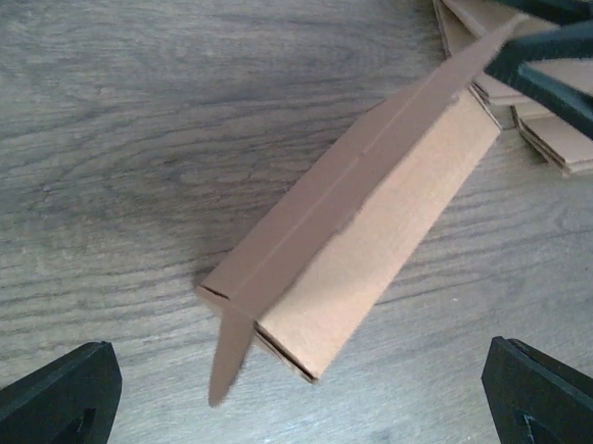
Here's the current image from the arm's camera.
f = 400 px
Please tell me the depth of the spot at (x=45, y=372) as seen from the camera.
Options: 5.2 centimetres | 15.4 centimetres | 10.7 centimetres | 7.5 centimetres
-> 7.5 centimetres
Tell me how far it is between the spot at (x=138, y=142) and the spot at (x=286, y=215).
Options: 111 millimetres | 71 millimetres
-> 111 millimetres
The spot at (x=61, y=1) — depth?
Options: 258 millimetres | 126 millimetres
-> 258 millimetres
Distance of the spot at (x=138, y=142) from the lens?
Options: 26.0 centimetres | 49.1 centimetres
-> 26.0 centimetres
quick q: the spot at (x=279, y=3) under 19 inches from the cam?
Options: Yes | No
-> Yes
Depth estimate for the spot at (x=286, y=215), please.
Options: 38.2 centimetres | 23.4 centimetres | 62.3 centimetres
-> 23.4 centimetres
